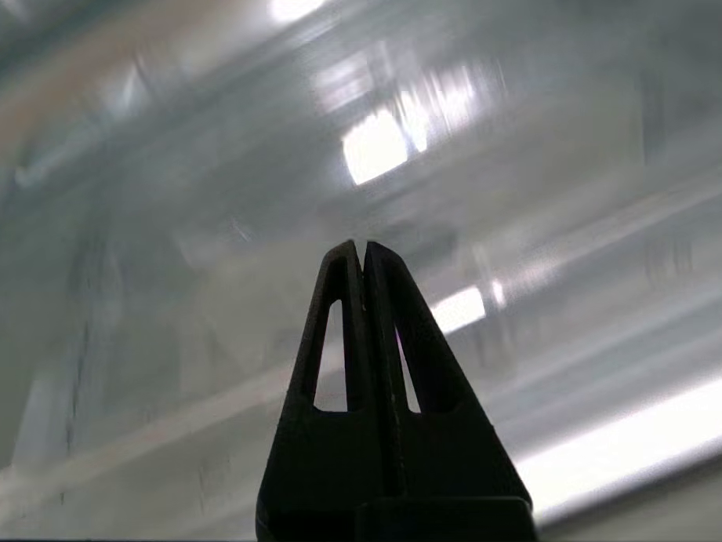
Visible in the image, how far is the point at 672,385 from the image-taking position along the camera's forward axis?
0.189 meters

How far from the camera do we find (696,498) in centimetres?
20.0

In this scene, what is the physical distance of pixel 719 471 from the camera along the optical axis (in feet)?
0.665

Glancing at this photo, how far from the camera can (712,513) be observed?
0.639 ft
